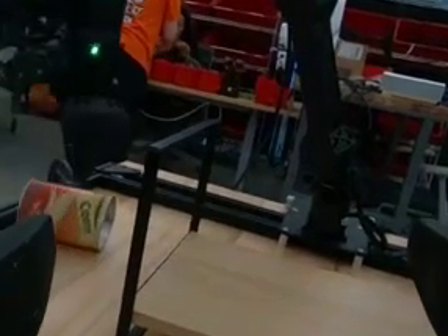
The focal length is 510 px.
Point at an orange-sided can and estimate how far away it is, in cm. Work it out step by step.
Position in the image: (77, 208)
Edges: (60, 242), (71, 188)
Apparent size = sqrt((71 - 60)^2 + (242 - 188)^2) = 55 px
True size ≈ 6.4 cm
Depth = focal length * true size / apparent size = 510 * 6.4 / 55 = 59.3 cm
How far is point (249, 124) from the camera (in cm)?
325.7
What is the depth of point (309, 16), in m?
0.599
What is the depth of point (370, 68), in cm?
282.4
